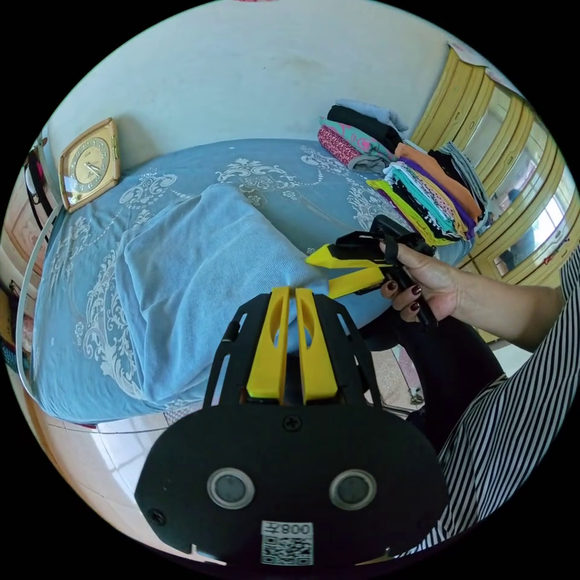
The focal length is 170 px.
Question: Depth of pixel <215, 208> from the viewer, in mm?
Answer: Roughly 489 mm from the viewpoint.

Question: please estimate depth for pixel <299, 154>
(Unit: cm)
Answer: Somewhere near 87.9 cm.

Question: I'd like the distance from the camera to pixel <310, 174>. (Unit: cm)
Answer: That's 77.0 cm.

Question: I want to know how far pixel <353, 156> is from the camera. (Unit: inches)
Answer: About 32.3 in.

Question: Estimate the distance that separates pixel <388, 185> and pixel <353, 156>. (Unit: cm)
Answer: It comes to 29.4 cm.

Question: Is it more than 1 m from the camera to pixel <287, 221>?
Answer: No.

